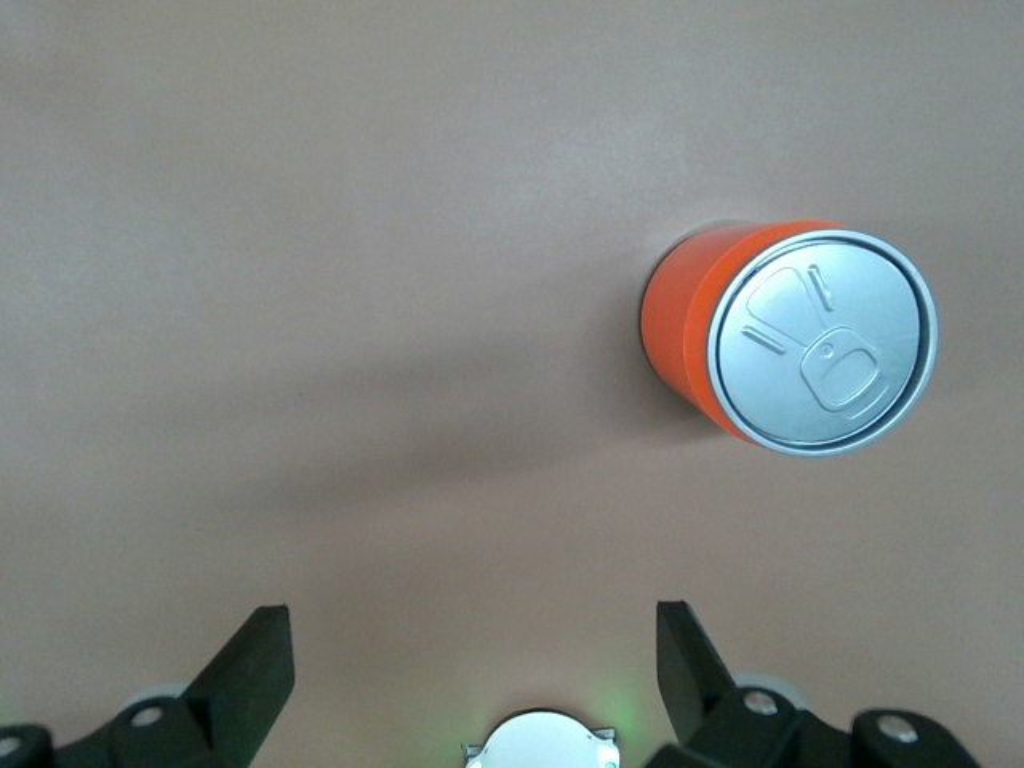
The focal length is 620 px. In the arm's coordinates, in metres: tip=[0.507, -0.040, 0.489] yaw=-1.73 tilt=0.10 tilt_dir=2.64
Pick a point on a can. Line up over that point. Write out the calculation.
Can: at (794, 328)
Going straight down, the gripper lands at: (516, 347)
Offset right in the image: about 0.200 m
Offset up in the image: about 0.041 m
Image right, in the arm's axes = (cos(yaw), sin(yaw)) = (cos(-1.73), sin(-1.73)) = (-0.159, -0.987)
Image up, in the arm's axes = (-sin(yaw), cos(yaw)) = (0.987, -0.159)
Move = offset right * image right + offset up * image up = 0.200 * (-0.159, -0.987) + 0.041 * (0.987, -0.159) = (0.009, -0.204) m
Goal = tip + move = (0.507, -0.040) + (0.009, -0.204) = (0.516, -0.244) m
Length of the move = sqrt(0.009^2 + (-0.204)^2) = 0.204 m
Lined up already (within 0.02 m)? 0.204 >= 0.02, so no
